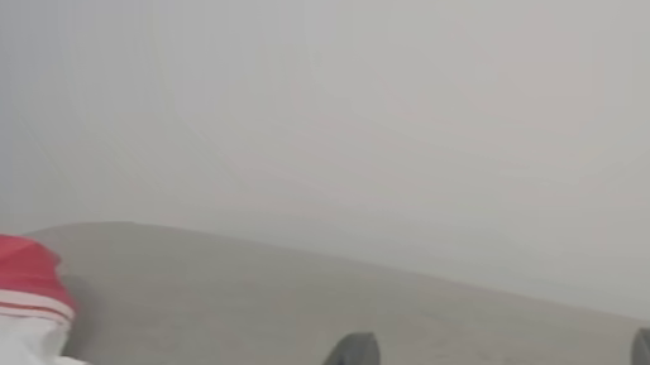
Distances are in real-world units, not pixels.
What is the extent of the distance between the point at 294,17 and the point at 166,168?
238 mm

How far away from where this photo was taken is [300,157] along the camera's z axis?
68.2 centimetres

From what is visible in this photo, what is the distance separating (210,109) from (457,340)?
43.5 centimetres

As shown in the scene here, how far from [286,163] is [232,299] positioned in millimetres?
263

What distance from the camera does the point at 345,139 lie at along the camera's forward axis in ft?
2.123

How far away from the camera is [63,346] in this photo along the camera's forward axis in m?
0.423

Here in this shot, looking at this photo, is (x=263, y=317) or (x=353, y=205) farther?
(x=353, y=205)

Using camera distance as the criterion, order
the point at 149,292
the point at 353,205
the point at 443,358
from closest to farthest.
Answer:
the point at 443,358 → the point at 149,292 → the point at 353,205

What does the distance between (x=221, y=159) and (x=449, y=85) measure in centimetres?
27.5

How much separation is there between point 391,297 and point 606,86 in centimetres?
25.6

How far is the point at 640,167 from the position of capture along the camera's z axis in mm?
493

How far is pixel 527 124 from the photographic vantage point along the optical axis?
0.541 metres

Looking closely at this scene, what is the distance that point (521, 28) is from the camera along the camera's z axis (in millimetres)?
520

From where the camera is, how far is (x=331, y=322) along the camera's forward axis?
15.85 inches

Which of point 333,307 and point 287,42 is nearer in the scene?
point 333,307

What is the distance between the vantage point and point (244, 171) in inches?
28.18

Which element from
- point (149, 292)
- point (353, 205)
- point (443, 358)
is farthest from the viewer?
point (353, 205)

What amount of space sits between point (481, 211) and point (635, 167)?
6.06 inches

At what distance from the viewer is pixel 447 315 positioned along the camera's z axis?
392 millimetres

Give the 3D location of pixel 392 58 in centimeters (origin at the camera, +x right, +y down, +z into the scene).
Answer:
(6.2, -11.4, 59.4)

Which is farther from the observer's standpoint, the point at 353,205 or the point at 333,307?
the point at 353,205

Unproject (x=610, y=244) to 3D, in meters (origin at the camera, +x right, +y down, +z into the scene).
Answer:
(0.254, 0.054, 0.526)

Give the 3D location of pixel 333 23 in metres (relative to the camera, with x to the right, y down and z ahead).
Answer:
(0.010, -0.148, 0.616)
